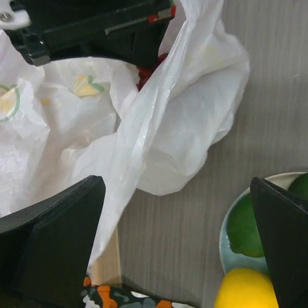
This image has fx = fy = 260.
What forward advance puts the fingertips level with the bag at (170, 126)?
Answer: 8.6 centimetres
